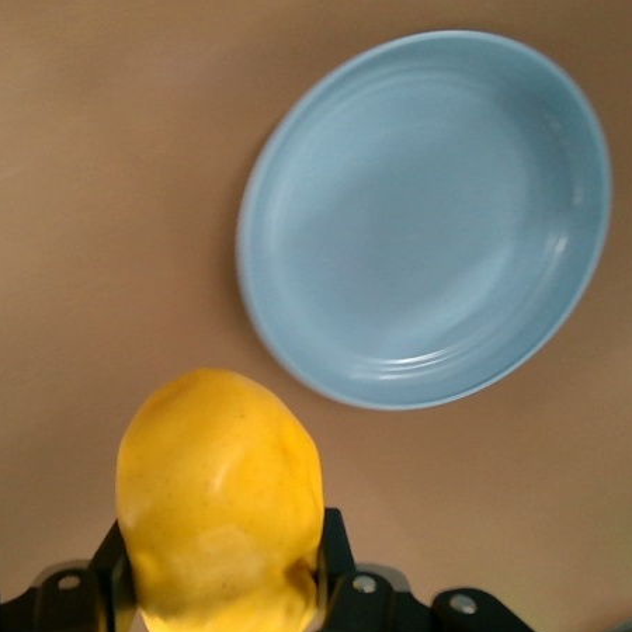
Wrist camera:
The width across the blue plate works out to 19.8 cm.
